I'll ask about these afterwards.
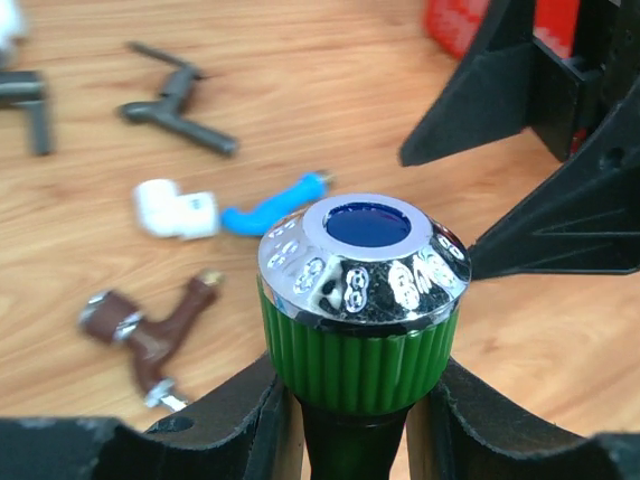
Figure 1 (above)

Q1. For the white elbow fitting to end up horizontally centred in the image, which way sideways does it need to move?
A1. Right.

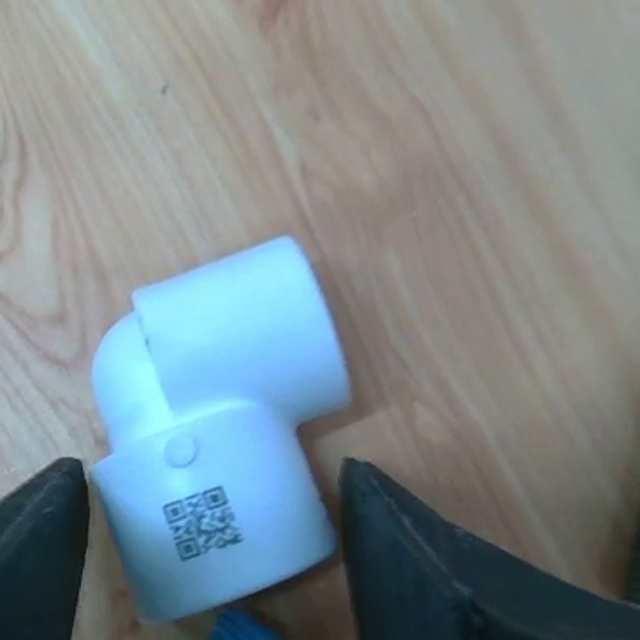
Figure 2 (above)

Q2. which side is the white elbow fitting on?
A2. Left.

